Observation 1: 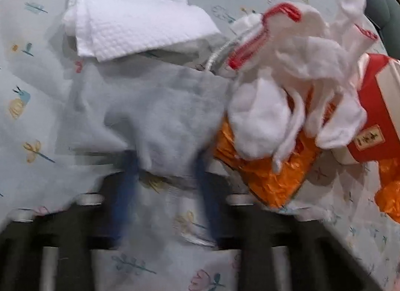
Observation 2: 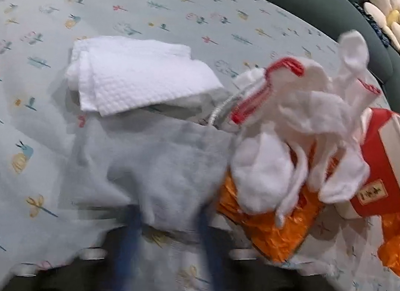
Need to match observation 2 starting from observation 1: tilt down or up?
up
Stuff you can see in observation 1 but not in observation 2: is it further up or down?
down
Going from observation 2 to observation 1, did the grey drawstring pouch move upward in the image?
yes
